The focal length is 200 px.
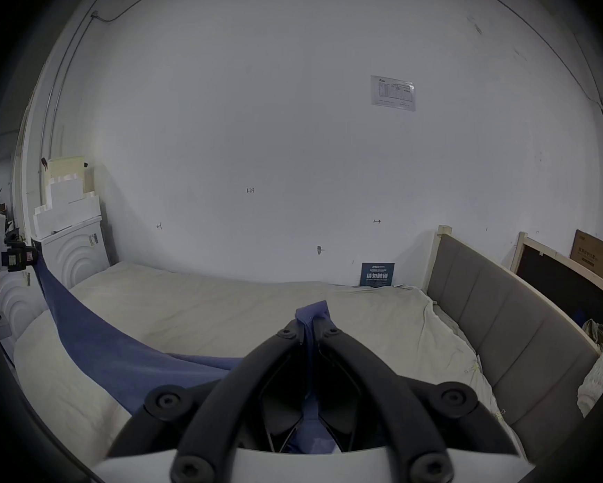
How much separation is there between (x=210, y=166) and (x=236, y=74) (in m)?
0.500

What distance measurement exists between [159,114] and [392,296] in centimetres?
161.7

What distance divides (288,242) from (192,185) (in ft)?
1.969

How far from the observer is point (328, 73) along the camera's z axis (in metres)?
0.687

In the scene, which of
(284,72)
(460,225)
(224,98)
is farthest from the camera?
(460,225)

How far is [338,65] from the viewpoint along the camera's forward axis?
0.666 meters

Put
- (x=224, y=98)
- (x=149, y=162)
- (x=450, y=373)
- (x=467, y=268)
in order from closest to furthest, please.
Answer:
(x=450, y=373) → (x=467, y=268) → (x=224, y=98) → (x=149, y=162)

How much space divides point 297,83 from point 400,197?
73.3 centimetres

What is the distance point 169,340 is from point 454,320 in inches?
41.77

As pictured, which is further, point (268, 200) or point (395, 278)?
point (395, 278)

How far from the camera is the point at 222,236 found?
992mm

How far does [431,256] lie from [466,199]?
381 millimetres

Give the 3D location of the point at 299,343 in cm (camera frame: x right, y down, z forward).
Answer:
(-0.1, 4.6, 8.1)

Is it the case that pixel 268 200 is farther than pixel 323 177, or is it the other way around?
pixel 268 200

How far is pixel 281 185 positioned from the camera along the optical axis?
0.883 metres

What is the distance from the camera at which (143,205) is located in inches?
39.14

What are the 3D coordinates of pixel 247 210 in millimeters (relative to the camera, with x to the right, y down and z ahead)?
(-265, -152, 935)

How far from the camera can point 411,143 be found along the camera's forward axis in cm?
75.3

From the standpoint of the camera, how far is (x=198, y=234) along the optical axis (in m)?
1.005

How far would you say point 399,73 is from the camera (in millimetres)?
638

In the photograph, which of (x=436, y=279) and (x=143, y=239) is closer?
(x=436, y=279)

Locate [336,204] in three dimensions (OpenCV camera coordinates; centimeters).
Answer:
(15.9, -16.9, 88.7)

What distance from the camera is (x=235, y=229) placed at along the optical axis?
973 millimetres
